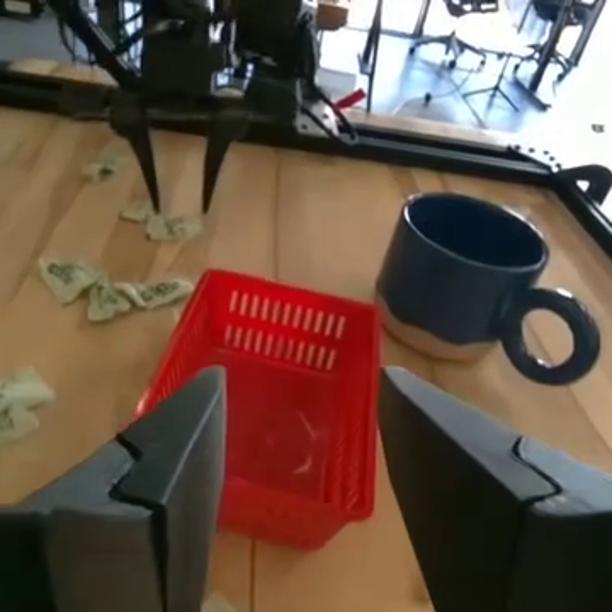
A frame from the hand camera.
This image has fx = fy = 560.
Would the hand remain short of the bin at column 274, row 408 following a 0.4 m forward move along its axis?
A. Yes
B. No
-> B. No
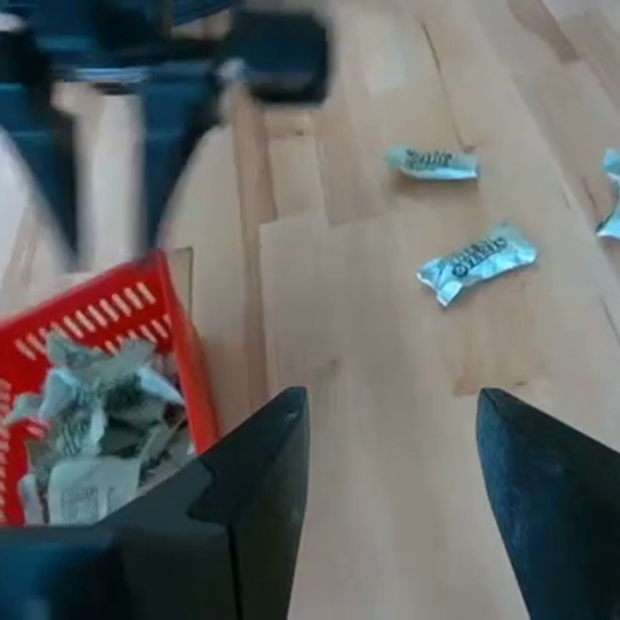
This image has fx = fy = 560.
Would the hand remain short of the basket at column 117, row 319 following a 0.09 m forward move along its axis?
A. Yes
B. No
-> A. Yes
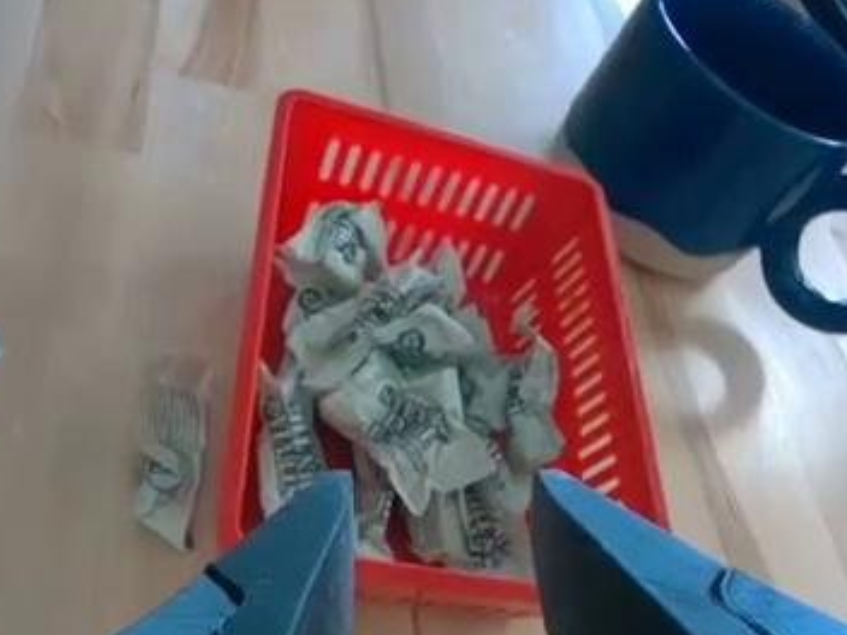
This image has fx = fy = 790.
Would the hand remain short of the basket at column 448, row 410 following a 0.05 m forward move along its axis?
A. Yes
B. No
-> A. Yes
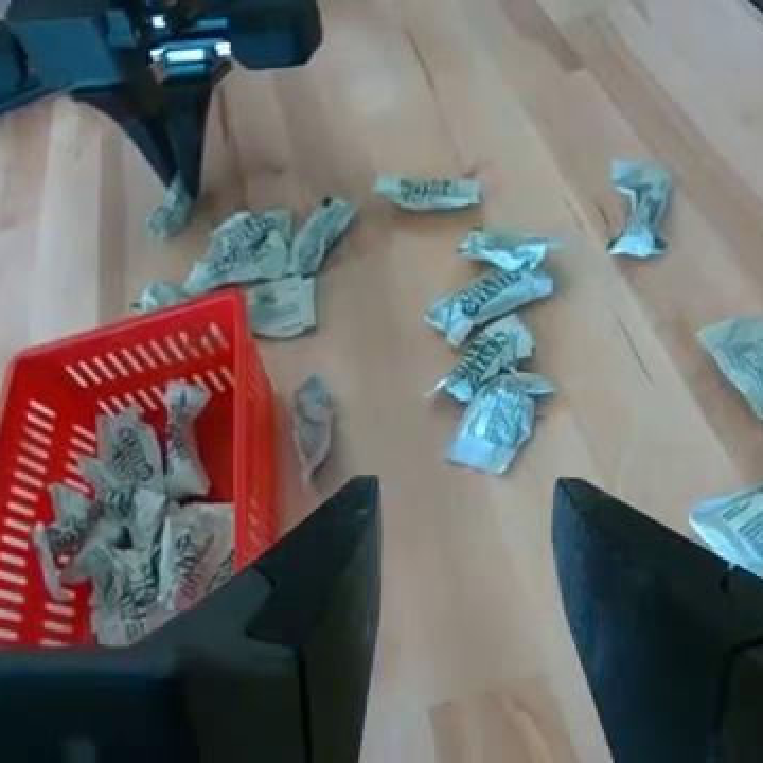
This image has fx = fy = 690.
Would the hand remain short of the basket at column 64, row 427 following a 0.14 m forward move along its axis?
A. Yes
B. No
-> A. Yes
